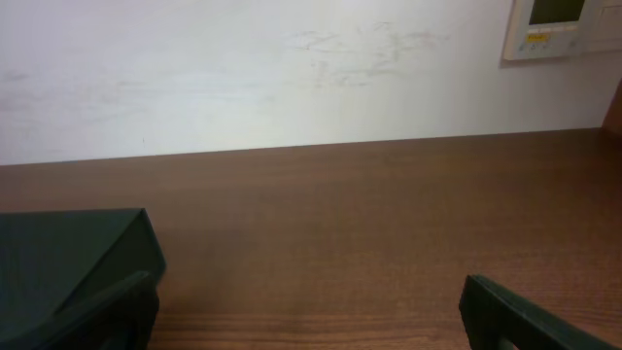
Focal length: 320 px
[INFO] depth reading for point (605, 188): 17.1 in
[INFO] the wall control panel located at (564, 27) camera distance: 20.2 in
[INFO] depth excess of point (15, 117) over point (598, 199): 7.4 in
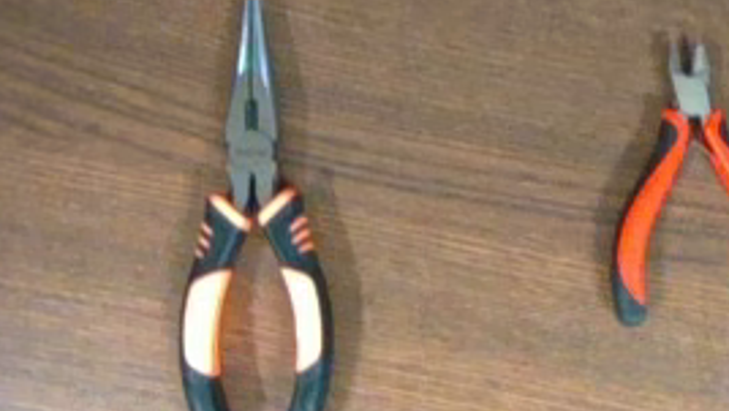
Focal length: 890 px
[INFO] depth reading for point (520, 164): 13.3 in
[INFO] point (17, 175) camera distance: 14.2 in
